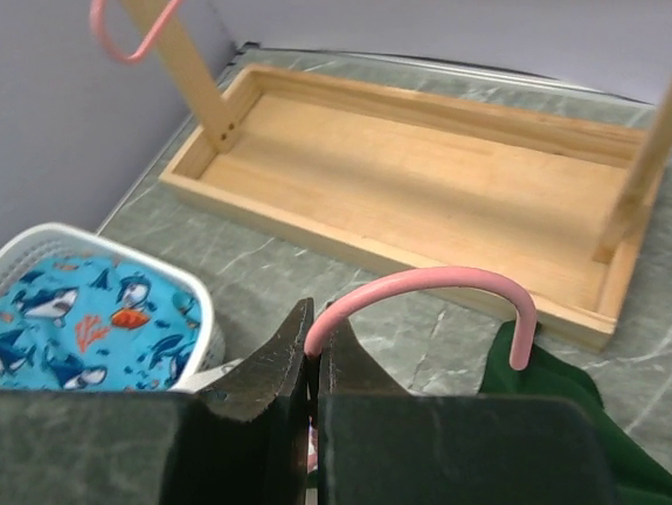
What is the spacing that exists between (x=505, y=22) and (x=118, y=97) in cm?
56.7

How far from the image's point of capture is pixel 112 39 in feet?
2.171

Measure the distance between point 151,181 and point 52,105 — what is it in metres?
0.163

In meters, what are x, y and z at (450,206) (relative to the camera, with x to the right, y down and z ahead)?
(0.136, -0.055, 0.547)

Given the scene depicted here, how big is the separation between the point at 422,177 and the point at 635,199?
0.251 meters

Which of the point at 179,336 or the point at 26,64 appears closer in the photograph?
the point at 179,336

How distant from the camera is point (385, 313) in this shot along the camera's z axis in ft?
1.660

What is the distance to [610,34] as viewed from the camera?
54.2cm

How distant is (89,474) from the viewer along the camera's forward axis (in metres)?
0.030

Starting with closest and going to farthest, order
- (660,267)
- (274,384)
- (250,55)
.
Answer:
(274,384), (660,267), (250,55)

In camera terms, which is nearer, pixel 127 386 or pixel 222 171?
pixel 127 386

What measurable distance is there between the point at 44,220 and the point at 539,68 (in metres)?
0.733

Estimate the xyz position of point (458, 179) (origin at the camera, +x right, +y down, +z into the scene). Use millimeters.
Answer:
(150, -89, 563)

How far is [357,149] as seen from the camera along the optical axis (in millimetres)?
629

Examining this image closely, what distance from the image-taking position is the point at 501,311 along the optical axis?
45.5cm

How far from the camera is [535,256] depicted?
0.489 meters

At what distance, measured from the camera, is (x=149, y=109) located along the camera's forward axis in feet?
2.455

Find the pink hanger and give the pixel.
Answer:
[421, 284]
